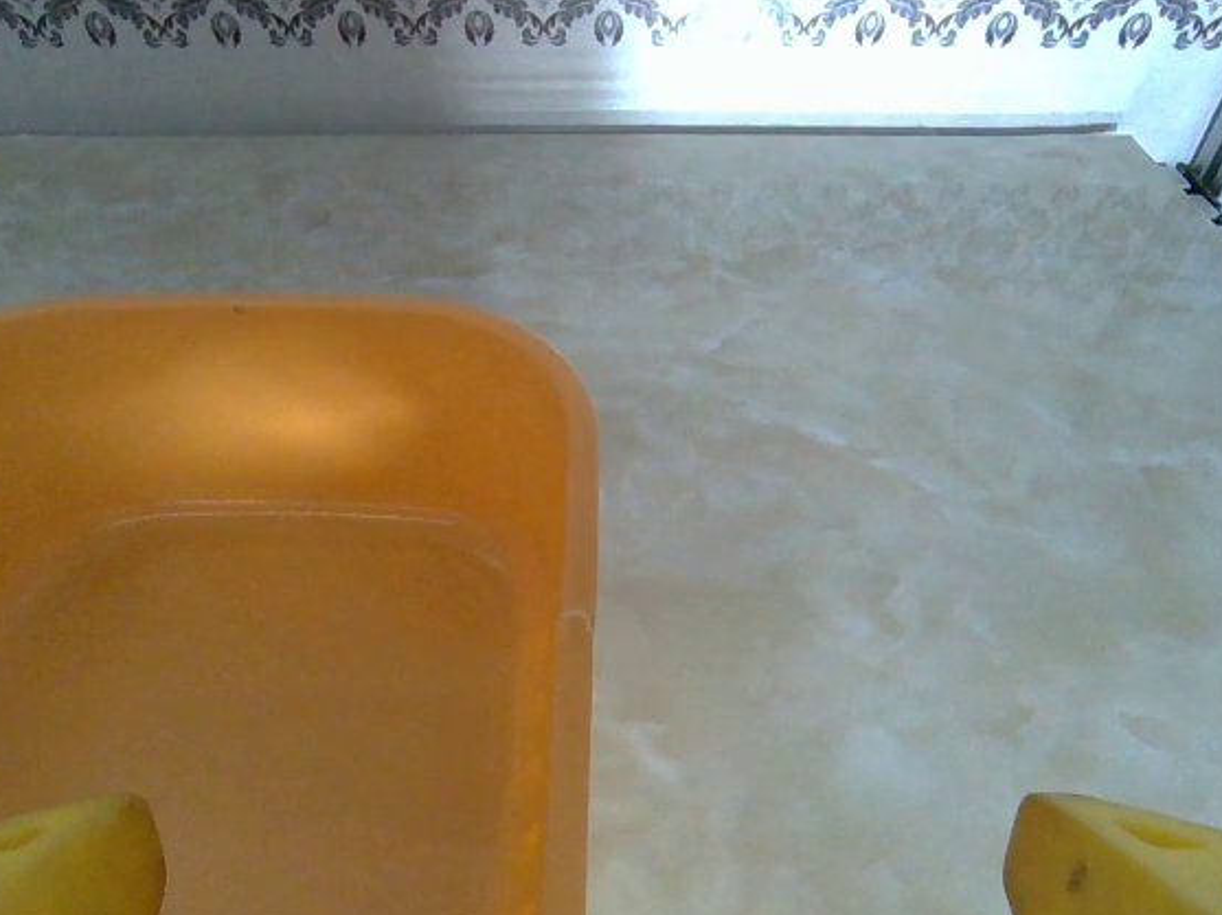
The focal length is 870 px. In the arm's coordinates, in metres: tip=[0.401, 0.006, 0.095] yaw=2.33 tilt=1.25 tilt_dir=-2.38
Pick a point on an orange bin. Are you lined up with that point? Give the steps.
Orange bin: pixel (297, 407)
Going straight down, the gripper lands at: (590, 900)
Error right in the image ≈ -0.072 m
Error up in the image ≈ 0.132 m
Image right, in the arm's axes = (cos(yaw), sin(yaw)) = (cos(2.33), sin(2.33)) = (-0.688, 0.725)
Image up, in the arm's axes = (-sin(yaw), cos(yaw)) = (-0.725, -0.688)
Move = error right × image right + error up × image up = -0.072 × (-0.688, 0.725) + 0.132 × (-0.725, -0.688) = (-0.046, -0.143) m
New position = tip + move = (0.401, 0.006) + (-0.046, -0.143) = (0.355, -0.137) m
Distance to move = √((-0.046)² + (-0.143)²) = 0.150 m
Lined up (within 0.02 m)? 0.150 ≥ 0.02, so no
